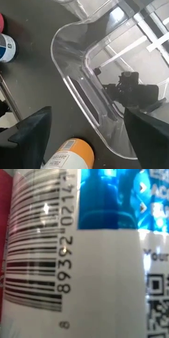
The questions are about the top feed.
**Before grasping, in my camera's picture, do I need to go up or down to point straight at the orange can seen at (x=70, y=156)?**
Down

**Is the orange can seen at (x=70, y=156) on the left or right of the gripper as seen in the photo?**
Left

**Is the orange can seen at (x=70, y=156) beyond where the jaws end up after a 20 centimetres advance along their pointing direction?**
No

